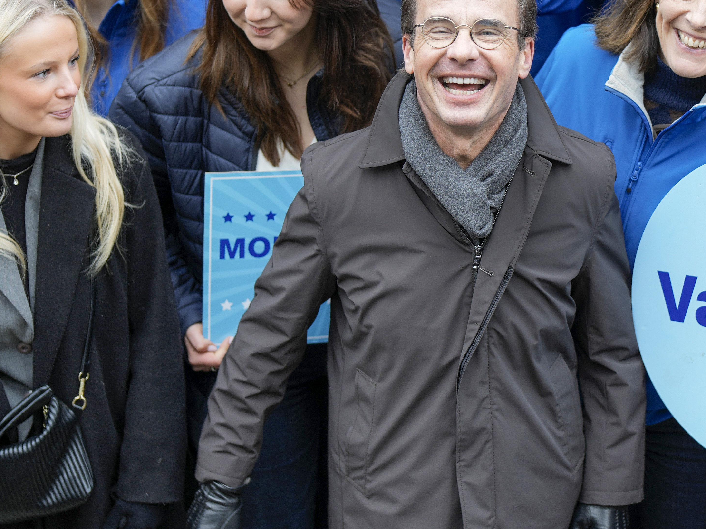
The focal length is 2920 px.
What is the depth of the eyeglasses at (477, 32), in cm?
388.0
